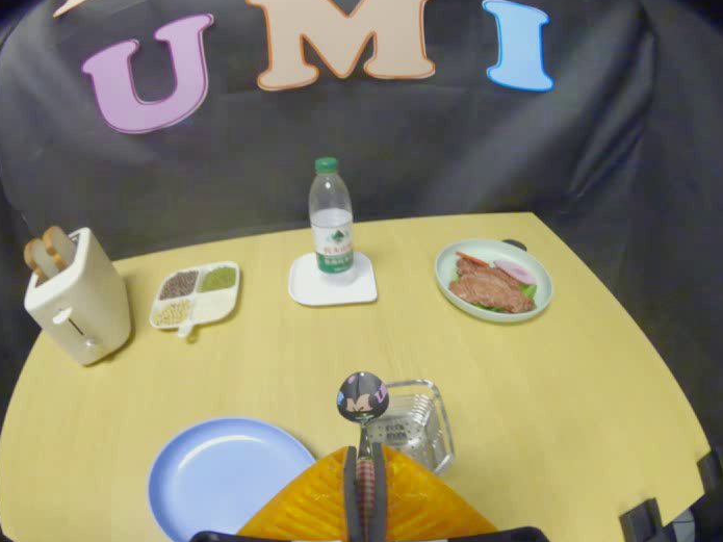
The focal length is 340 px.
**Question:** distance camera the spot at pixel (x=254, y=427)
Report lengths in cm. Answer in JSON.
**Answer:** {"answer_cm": 31.7}

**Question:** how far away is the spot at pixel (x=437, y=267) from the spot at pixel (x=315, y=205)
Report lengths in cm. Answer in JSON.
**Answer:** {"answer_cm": 21.8}

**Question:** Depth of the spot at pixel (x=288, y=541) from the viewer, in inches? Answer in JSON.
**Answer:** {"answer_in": 2.1}

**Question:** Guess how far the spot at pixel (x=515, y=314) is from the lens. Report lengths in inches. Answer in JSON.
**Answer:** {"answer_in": 17.5}

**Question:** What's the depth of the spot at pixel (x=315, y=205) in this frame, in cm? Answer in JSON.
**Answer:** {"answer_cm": 46.2}

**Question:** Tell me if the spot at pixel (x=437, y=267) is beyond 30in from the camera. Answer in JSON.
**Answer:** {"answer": false}

